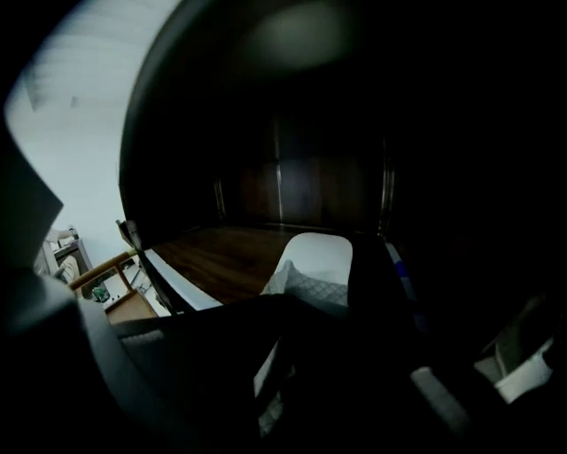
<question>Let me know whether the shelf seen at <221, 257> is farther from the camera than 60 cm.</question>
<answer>No.</answer>
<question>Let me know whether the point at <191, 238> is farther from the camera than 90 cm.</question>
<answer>No.</answer>
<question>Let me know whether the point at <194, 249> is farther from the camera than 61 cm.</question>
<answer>No.</answer>
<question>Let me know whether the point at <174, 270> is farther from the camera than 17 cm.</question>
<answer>Yes.</answer>
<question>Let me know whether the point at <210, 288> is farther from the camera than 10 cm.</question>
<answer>Yes.</answer>
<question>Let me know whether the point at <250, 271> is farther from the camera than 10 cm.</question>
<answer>Yes.</answer>
